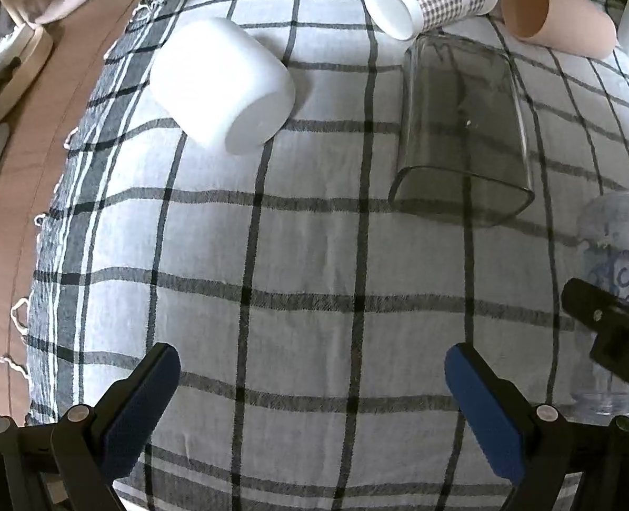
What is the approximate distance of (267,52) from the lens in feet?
0.476

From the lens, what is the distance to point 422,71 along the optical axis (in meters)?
0.131

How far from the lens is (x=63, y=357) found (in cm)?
17.1

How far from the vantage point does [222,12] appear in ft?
0.741

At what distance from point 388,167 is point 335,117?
0.047 meters

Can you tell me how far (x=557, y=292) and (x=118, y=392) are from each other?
0.214m

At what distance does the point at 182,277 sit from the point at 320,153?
4.22 inches

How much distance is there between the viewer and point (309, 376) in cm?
15.7

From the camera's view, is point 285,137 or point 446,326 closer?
point 446,326

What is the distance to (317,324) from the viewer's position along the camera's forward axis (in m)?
0.162

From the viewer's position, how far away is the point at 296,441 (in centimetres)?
14.9

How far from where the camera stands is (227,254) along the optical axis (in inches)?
6.86

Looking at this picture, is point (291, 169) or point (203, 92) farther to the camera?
point (291, 169)

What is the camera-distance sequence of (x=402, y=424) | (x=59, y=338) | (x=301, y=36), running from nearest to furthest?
1. (x=402, y=424)
2. (x=59, y=338)
3. (x=301, y=36)

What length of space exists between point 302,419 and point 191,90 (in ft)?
0.580

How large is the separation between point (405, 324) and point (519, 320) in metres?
0.067

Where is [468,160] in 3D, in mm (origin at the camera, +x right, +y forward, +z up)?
(63, 118, 39)

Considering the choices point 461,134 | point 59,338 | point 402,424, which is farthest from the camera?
point 59,338

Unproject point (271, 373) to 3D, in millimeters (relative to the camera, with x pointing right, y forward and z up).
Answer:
(-22, 158, -61)

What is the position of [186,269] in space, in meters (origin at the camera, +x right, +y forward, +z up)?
(-0.073, 0.175, -0.008)

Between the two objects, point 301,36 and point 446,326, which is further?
point 301,36

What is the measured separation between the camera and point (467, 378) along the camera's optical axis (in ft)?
0.290

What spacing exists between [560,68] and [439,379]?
276 mm
